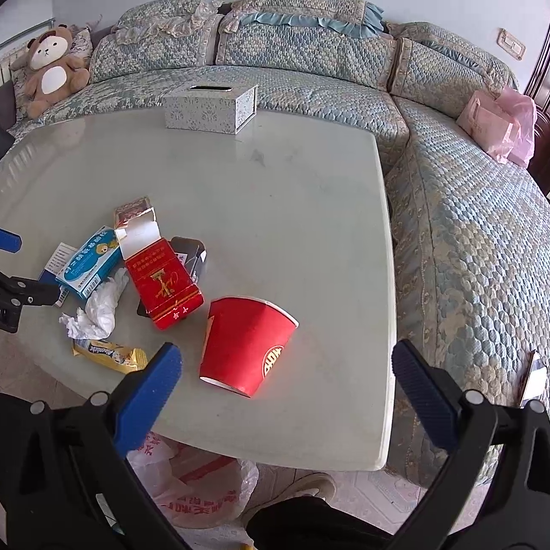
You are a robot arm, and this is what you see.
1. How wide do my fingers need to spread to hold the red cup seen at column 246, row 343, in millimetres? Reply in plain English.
72 mm or so.
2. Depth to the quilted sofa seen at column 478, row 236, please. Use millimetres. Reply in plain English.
The camera is 488 mm from the quilted sofa seen at column 478, row 236.
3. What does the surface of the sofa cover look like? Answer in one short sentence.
It has a quilted texture with a pale blue and cream pattern.
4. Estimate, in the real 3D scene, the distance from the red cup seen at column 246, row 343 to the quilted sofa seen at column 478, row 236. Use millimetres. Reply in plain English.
They're about 570 mm apart.
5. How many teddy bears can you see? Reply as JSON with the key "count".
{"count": 1}
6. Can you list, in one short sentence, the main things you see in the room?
I see a table with a paper cup, small boxes, a crumpled tissue, a yellow wrapper and a tissue box, plus a sofa, a teddy bear and some plastic bags.
